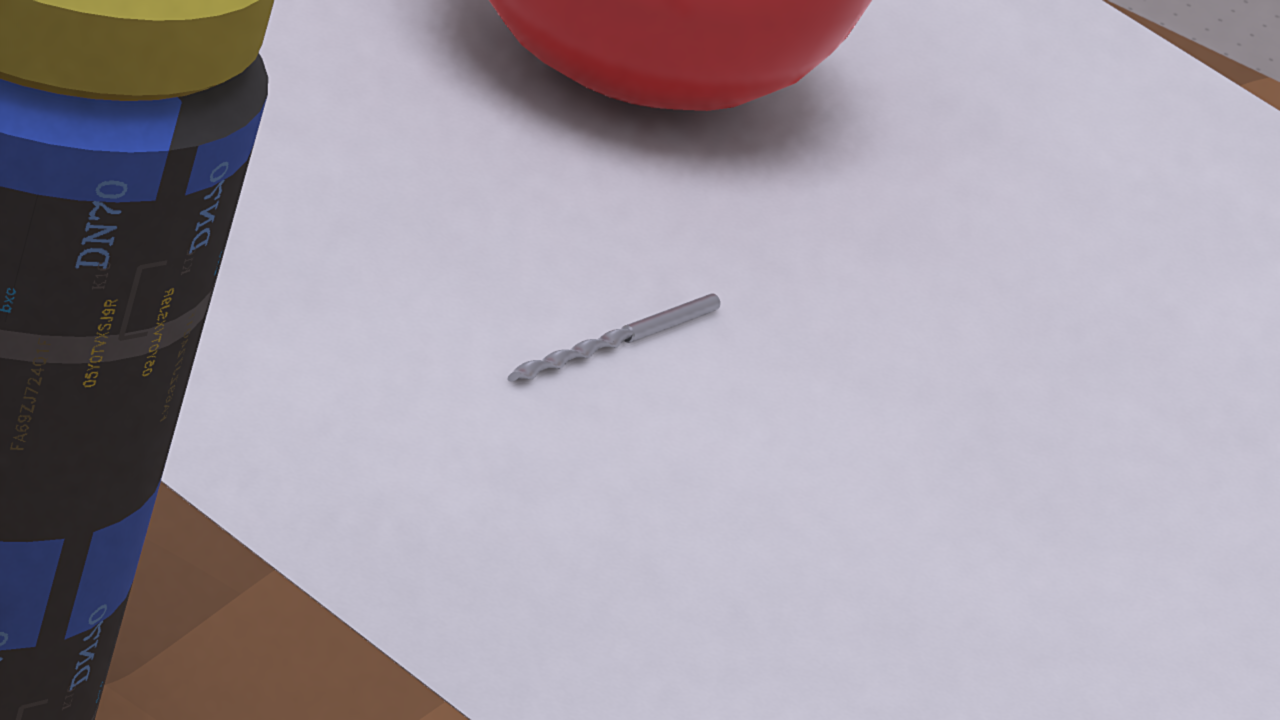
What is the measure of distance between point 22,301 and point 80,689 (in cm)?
7.1

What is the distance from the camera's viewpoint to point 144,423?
2.372 feet

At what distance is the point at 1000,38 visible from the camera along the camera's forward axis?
3.573 ft

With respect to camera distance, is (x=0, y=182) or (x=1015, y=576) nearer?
(x=0, y=182)

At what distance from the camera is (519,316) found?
929mm

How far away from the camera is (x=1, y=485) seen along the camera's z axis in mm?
713

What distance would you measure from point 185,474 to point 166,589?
3.5 centimetres

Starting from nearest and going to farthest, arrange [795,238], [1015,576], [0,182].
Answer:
[0,182]
[1015,576]
[795,238]

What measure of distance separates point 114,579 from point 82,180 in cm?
7.1

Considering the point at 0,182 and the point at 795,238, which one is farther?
the point at 795,238

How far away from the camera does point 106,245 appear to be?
69.8cm

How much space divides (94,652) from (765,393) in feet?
0.69

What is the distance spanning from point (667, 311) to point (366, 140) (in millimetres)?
70

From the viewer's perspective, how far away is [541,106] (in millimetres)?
1003

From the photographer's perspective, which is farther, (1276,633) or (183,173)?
(1276,633)

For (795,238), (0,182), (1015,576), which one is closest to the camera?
(0,182)

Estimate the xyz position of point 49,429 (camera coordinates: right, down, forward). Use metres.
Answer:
(-0.078, 0.009, 0.711)

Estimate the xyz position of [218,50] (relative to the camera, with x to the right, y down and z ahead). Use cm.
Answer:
(-5.4, -4.0, 69.6)

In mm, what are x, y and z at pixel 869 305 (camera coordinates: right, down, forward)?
(41, -10, 969)

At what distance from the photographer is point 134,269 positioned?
2.308ft

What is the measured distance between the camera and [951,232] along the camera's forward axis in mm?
1005

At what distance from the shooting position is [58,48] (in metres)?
0.68

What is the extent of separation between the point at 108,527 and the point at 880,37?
0.37 m
